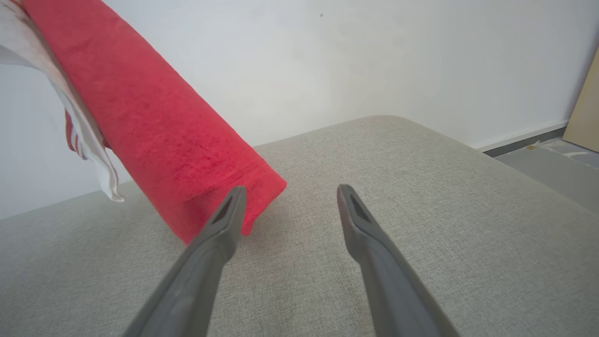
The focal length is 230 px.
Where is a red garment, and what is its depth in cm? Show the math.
Position in the image: (186, 157)
Endpoints: (110, 143), (178, 75)
Span in pixels = sqrt((178 - 110)^2 + (143 - 75)^2) = 96 px
Real span ≈ 6.8 cm
Depth = focal length * real span / span in pixels = 230 * 6.8 / 96 = 16.3 cm
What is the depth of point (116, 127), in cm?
15.1
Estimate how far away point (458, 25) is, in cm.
56.0
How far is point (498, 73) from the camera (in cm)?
64.3
